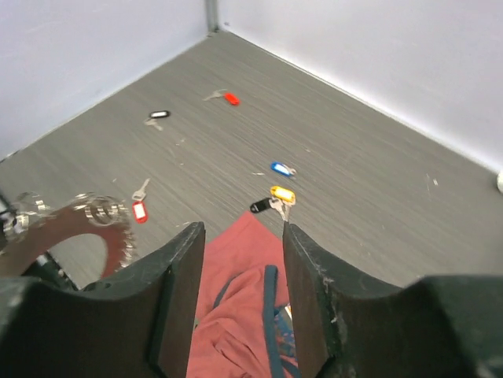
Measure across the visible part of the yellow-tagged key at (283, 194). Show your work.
Actual size ≈ 5.0 cm
Edges: (271, 190), (295, 198)
Apparent size = √((295 − 271)² + (198 − 190)²) = 25 px
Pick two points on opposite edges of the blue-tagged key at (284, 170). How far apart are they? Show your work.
Actual size ≈ 5.0 cm
Edges: (271, 164), (293, 174)
Apparent size = √((293 − 271)² + (174 − 164)²) = 24 px
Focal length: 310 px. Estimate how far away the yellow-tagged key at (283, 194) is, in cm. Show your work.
Depth = focal length × actual size / apparent size = 310 × 5.0 / 25 = 62.0 cm
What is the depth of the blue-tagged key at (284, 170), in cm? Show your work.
Depth = focal length × actual size / apparent size = 310 × 5.0 / 24 = 64.6 cm
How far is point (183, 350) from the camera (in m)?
0.104
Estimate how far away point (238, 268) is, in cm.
50.4
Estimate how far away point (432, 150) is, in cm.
66.1
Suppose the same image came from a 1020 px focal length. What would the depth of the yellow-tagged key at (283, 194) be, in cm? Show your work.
Depth = focal length × actual size / apparent size = 1020 × 5.0 / 25 = 204.0 cm
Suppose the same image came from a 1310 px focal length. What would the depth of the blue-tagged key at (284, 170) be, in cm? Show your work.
Depth = focal length × actual size / apparent size = 1310 × 5.0 / 24 = 272.9 cm
